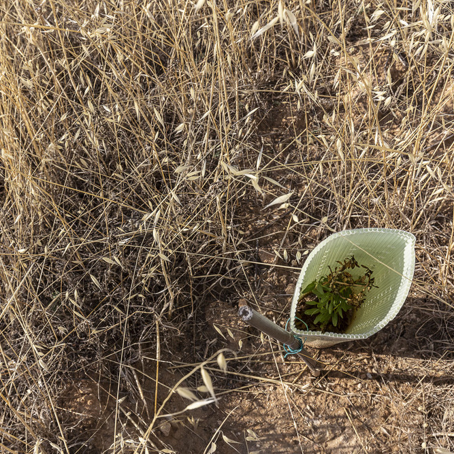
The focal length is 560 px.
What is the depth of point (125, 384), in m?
1.00
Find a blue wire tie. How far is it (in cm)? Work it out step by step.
Position in the image: (299, 339)
Opposite edges: (290, 354), (299, 319)
Size in pixels = sqrt((299 - 290)^2 + (354 - 319)^2) = 36 px
Actual size ≈ 6.0 cm
Distance from the camera = focal length * actual size / size in pixels = 560 * 6.0 / 36 = 93.3 cm
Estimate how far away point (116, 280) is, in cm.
105.7
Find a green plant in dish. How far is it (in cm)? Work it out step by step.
Position in the image: (333, 297)
Opposite edges: (299, 328), (367, 267)
Size in pixels = sqrt((367 - 299)^2 + (328 - 267)^2) = 91 px
Actual size ≈ 15.6 cm
Distance from the camera = focal length * actual size / size in pixels = 560 * 15.6 / 91 = 96.0 cm
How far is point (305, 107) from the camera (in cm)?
115.9
